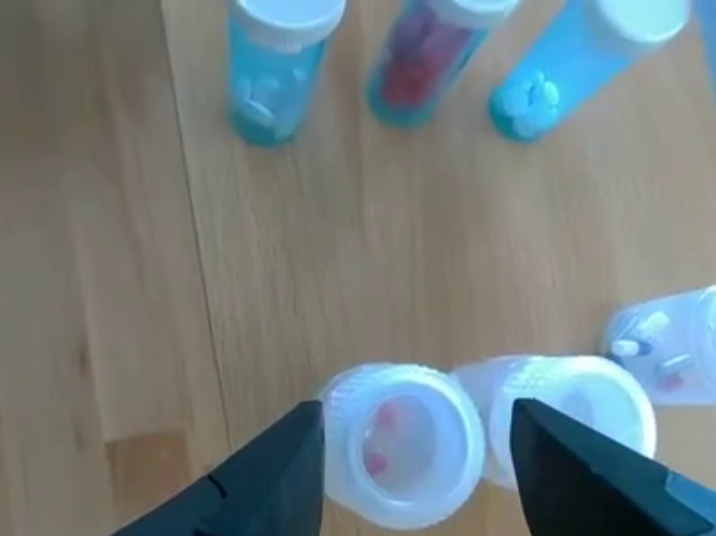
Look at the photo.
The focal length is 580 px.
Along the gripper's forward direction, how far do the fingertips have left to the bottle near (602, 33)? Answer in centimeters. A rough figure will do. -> 6 centimeters.
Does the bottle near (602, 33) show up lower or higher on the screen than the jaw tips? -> Higher.
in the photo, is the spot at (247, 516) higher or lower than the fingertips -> Lower.
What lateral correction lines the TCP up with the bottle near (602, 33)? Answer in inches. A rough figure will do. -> 2 inches right.
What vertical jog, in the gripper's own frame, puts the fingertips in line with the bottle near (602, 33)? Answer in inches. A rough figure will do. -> 3 inches up.
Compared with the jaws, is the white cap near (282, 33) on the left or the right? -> Left.
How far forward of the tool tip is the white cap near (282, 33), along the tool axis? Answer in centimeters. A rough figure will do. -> 4 centimeters.
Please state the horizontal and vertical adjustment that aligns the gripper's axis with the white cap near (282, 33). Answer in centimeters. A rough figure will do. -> 3 centimeters left, 7 centimeters up.
